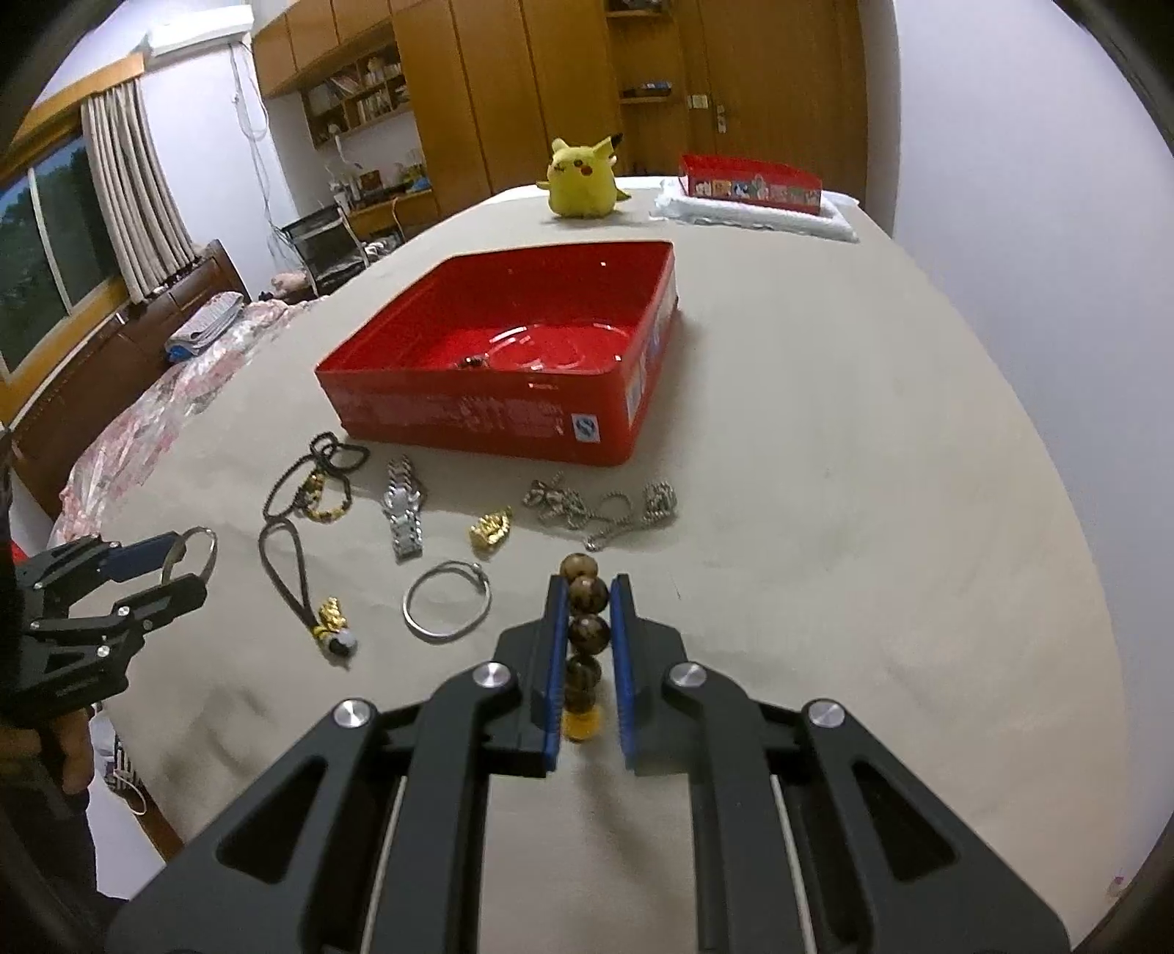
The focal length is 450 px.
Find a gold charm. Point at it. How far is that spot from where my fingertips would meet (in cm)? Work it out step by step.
Where the fingertips would meet: pixel (593, 605), depth: about 12.9 cm
Gold charm: pixel (486, 534), depth: about 24.3 cm
Ahead = object depth - fingertip depth = 24.3 - 12.9 = 11.4 cm
Right of the fingertips: about -5.8 cm
Down from the fingertips: about -0.7 cm
Total distance = sqrt(ahead^2 + right^2 + down^2) = sqrt(11.4^2 + (-5.8)^2 + (-0.7)^2) = 12.8 cm
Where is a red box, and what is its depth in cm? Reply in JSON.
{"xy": [706, 177], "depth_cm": 61.8}
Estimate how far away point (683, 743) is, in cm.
6.9
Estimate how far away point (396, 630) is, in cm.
21.1
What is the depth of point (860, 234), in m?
0.598
